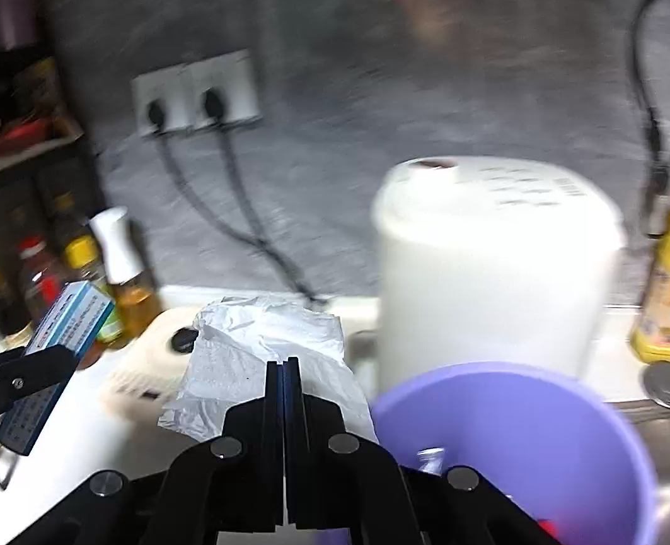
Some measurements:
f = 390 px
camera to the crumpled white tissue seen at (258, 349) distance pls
16 cm.

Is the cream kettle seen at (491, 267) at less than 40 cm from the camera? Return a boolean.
True

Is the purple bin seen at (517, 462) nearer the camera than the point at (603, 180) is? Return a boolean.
True

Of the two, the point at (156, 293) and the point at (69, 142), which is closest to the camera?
The point at (69, 142).

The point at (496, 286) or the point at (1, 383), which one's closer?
The point at (1, 383).

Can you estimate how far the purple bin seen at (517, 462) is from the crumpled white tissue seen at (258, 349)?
23 cm.

